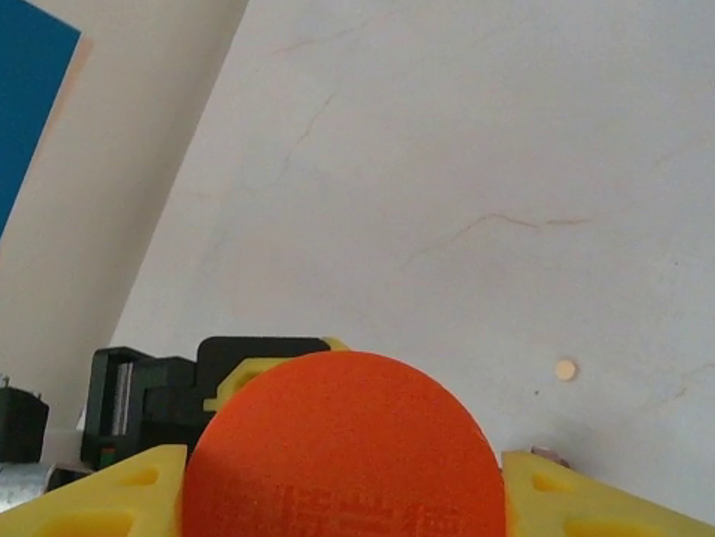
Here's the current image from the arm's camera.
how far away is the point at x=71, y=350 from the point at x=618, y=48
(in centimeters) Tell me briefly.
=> Close to 66.1 centimetres.
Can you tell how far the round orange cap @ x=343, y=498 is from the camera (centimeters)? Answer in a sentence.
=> It's about 7.8 centimetres away.
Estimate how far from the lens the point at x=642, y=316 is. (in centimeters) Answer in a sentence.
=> That's 31.7 centimetres.
